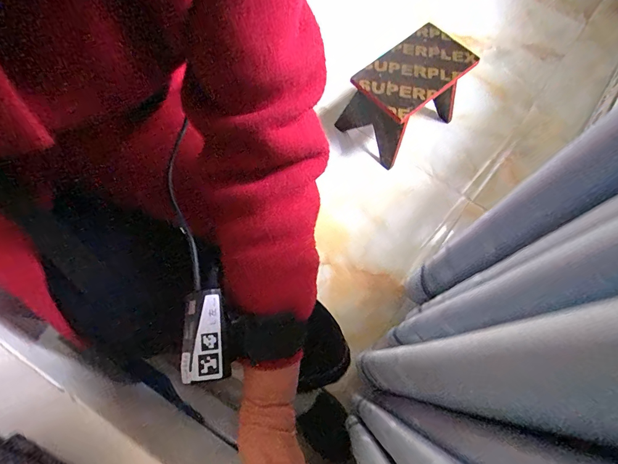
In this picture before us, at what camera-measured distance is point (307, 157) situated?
0.295 metres

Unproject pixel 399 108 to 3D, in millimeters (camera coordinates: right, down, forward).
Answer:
(192, -260, 763)

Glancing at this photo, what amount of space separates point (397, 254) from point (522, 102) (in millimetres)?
641

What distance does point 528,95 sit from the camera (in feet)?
3.523

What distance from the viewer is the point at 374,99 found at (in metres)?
0.796

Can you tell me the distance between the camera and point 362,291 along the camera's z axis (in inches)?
32.68

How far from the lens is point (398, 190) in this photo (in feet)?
3.130

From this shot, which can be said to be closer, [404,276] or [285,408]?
[285,408]

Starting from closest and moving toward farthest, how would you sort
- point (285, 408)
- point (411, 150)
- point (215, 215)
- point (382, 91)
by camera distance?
point (285, 408) → point (215, 215) → point (382, 91) → point (411, 150)

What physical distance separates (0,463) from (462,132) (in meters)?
1.122

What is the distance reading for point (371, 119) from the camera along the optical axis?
2.993 feet

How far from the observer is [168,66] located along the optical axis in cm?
32.2

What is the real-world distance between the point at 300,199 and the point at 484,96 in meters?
1.009

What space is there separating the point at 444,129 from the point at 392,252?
1.324 feet

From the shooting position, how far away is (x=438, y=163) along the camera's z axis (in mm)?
982

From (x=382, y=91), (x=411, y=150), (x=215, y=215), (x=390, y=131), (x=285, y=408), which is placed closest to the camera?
(x=285, y=408)

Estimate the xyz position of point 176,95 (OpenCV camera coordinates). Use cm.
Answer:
(-12.1, -12.4, 32.9)

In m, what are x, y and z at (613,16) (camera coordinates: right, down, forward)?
(0.870, -0.615, 1.031)

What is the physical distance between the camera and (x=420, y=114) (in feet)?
3.361

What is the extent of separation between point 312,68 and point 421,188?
0.735m

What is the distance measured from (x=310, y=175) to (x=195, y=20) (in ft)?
0.491

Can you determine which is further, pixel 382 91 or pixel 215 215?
pixel 382 91

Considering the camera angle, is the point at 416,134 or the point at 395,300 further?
the point at 416,134
